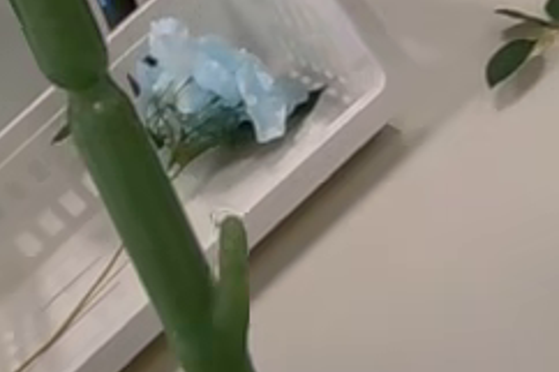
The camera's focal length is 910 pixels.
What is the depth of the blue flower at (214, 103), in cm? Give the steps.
Actual size ≈ 9.6 cm
Opposite edges: (186, 164), (240, 49)
Apparent size = √((240 - 186)² + (164 - 49)²) = 127 px
Distance = focal length · actual size / apparent size = 910 · 9.6 / 127 = 68.8 cm
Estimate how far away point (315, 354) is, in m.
0.467
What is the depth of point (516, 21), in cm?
59.0
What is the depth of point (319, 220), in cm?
56.0
